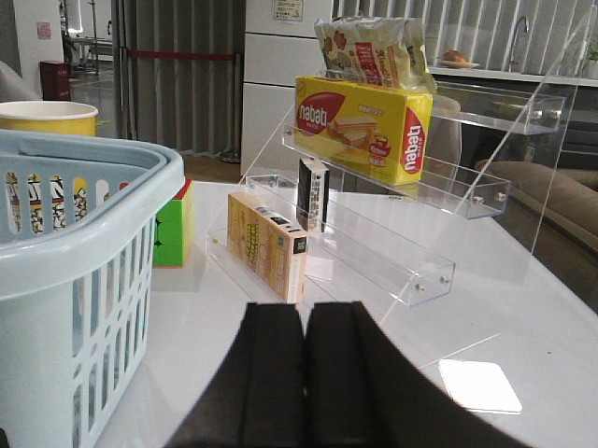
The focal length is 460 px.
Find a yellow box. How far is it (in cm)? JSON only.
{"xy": [366, 128], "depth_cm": 48.6}
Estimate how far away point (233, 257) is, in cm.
59.7
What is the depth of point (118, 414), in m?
0.351
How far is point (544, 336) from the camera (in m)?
0.496
